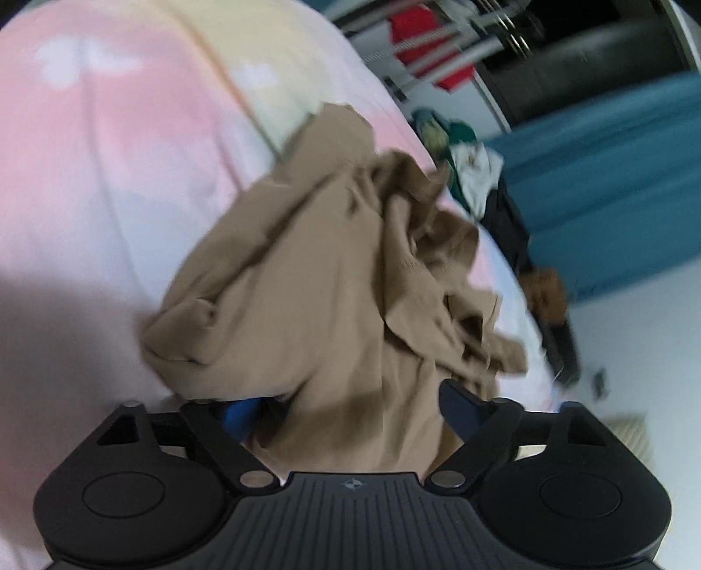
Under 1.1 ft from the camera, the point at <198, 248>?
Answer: yes
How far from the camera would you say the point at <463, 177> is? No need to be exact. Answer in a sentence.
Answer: That's 4 ft.
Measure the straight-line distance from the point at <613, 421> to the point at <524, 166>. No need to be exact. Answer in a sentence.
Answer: It's about 5 ft.
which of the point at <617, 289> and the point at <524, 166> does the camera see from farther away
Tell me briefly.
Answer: the point at <617, 289>
